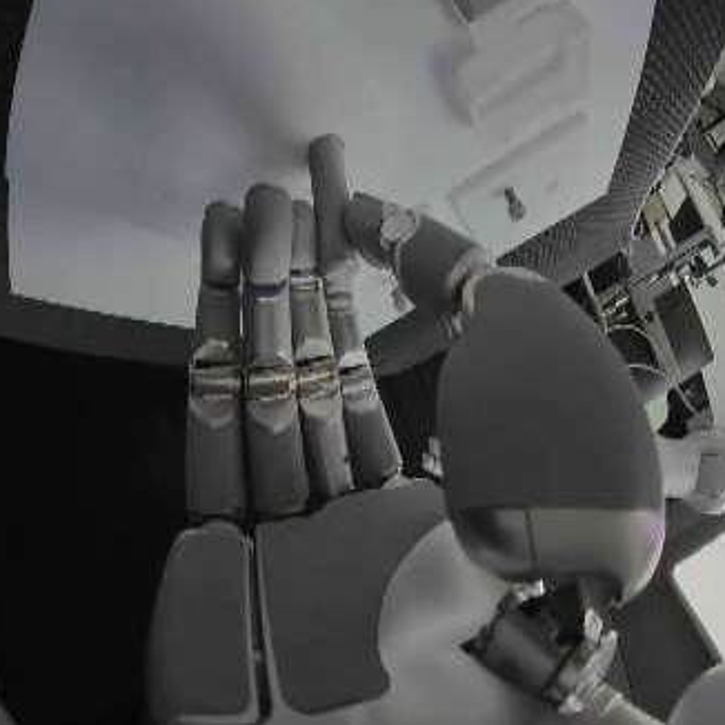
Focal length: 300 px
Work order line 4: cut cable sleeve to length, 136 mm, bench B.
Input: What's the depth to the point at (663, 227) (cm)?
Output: Looks like 89.2 cm.
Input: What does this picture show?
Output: A grey robotic hand with jointed fingers reaches over a pale surface, with a clear plastic-looking object on it and cluttered equipment off to the right.
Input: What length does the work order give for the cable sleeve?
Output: The work order gives a length of 136 mm.
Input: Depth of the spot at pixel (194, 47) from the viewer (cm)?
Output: Looks like 7.1 cm.
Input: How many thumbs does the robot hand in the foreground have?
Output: One thumb
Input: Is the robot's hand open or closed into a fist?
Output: Open, with fingers extended
